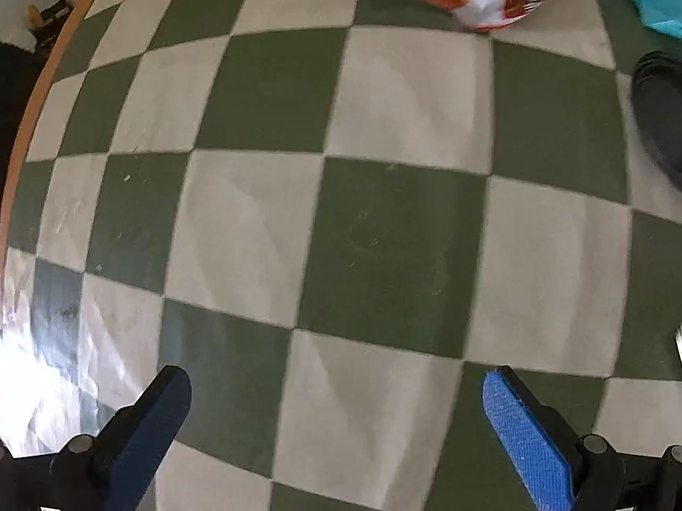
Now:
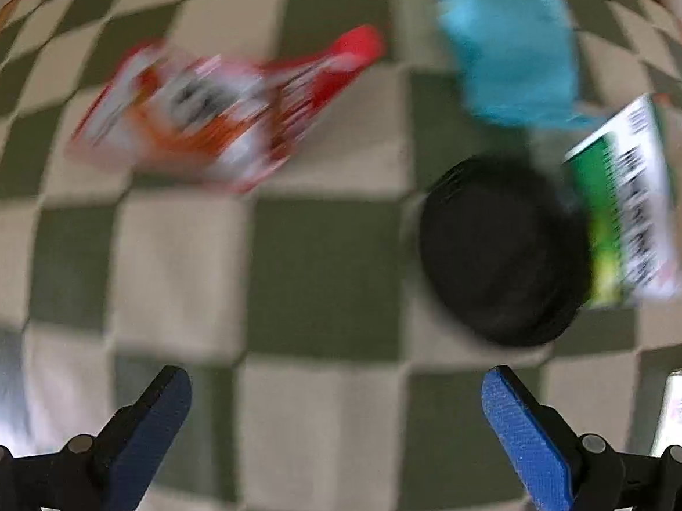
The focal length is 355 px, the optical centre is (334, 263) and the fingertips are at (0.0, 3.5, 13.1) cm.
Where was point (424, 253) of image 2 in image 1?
[634, 116]
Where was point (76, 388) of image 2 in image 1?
[263, 201]
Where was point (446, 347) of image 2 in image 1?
[656, 196]
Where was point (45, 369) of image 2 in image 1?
[216, 187]
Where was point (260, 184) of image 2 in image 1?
[500, 32]
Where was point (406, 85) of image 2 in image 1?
out of view
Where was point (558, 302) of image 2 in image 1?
out of view
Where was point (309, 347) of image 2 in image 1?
[550, 176]
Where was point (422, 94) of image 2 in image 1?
[609, 5]
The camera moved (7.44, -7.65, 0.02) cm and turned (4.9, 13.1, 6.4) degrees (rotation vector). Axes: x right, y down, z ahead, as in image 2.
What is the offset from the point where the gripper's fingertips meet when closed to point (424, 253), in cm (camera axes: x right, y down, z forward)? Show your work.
Same point in image 1: (634, 116)
Lens distortion: too large to triangulate
Depth ≈ 16.0 cm
Right of the camera ≈ 4.2 cm
Down from the camera ≈ -0.5 cm
From the fingertips = (right, down, depth) − fingertips = (4.2, -0.5, 16.0) − (0.0, 3.5, 13.1) = (4.2, -4.0, 2.9) cm
Between the fingers? no
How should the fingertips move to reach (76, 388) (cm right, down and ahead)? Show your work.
Same point in image 1: (263, 201)
Lens distortion: too large to triangulate
Depth ≈ 15.2 cm
Right of the camera ≈ -14.6 cm
Down from the camera ≈ 7.1 cm
From the fingertips = (right, down, depth) − fingertips = (-14.6, 7.1, 15.2) − (0.0, 3.5, 13.1) = (-14.6, 3.6, 2.1) cm
Between the fingers? no
